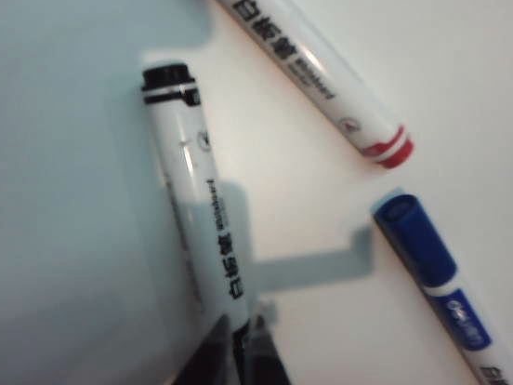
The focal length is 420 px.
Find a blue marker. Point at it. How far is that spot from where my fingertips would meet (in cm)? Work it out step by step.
Where the fingertips would meet: pixel (241, 332), depth ~ 9.5 cm
Blue marker: pixel (401, 219), depth ~ 13.8 cm
Ahead = object depth - fingertip depth = 13.8 - 9.5 = 4.3 cm
Right of the fingertips ~ 4.8 cm
Down from the fingertips ~ -1.9 cm
Distance = sqrt(ahead**2 + right**2 + down**2) = sqrt(4.3**2 + 4.8**2 + (-1.9)**2) = 6.7 cm
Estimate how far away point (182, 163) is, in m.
0.118
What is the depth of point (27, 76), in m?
0.115
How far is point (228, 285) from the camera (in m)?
0.126
